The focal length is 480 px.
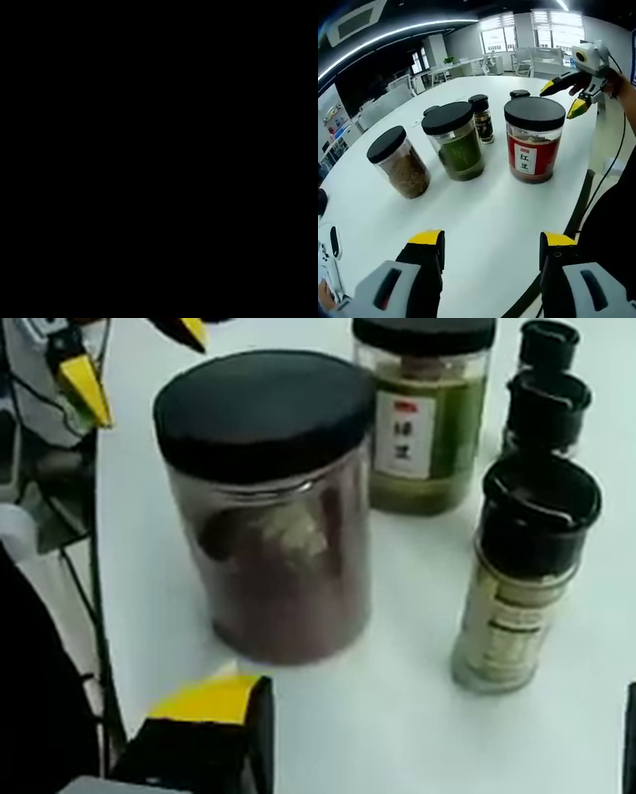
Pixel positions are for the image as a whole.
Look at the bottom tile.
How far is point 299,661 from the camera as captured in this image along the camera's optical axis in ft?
0.736

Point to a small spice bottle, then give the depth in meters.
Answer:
[523,572], 0.148 meters

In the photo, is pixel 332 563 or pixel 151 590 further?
pixel 151 590

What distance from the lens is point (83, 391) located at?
0.835ft

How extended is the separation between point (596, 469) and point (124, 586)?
0.342 meters

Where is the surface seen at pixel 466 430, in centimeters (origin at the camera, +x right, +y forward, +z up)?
(8.5, 26.0, 7.2)

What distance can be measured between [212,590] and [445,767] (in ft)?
0.398

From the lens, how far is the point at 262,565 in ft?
0.585

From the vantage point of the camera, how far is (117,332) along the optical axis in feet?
2.068

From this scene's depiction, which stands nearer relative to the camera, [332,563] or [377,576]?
[332,563]

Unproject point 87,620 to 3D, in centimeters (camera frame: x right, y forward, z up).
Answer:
(-20.5, 38.9, -6.4)

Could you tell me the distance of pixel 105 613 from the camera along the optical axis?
0.253m

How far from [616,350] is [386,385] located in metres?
0.480

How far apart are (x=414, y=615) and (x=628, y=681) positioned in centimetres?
11.5

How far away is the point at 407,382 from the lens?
0.236 metres

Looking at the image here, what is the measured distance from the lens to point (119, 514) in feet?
1.029

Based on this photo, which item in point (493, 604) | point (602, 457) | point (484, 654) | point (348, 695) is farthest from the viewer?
point (602, 457)

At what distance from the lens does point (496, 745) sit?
188 millimetres
